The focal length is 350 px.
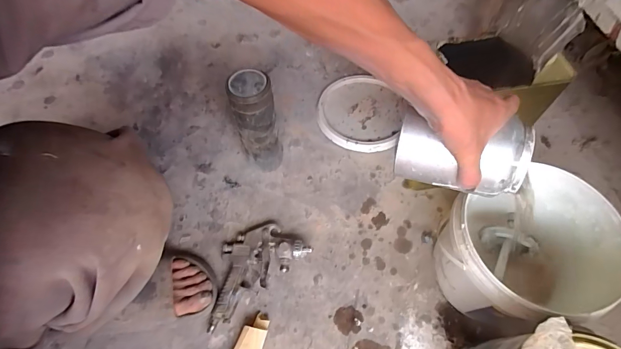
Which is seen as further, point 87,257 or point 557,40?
point 557,40

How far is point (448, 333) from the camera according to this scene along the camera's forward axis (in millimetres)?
549

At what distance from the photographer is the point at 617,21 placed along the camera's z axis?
0.509 metres

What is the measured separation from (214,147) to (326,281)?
0.357 metres

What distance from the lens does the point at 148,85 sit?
830mm

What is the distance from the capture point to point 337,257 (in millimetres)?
607

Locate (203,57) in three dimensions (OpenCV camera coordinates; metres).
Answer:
(-0.264, -0.290, 0.869)

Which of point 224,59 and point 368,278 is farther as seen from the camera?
point 224,59

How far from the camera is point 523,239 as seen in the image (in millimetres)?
523

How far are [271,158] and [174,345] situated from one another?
34.5cm

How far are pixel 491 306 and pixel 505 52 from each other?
1.264ft

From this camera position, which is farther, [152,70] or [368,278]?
[152,70]

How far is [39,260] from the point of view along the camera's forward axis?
0.190 meters

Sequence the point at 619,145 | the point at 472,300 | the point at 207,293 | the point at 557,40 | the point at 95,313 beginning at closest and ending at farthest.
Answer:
the point at 95,313, the point at 557,40, the point at 472,300, the point at 207,293, the point at 619,145

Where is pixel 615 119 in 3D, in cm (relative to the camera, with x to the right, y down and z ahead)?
(67.8, -12.2, 77.9)

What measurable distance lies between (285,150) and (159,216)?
0.480 meters

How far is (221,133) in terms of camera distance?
0.758 metres

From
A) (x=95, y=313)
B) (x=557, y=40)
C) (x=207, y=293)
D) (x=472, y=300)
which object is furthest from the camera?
(x=207, y=293)

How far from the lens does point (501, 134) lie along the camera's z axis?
37.7cm

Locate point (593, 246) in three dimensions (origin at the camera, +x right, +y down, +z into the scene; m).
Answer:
(0.388, 0.099, 0.480)

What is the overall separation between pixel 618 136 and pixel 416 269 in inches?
22.11

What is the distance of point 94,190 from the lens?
0.681 ft

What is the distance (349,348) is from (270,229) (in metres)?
0.229
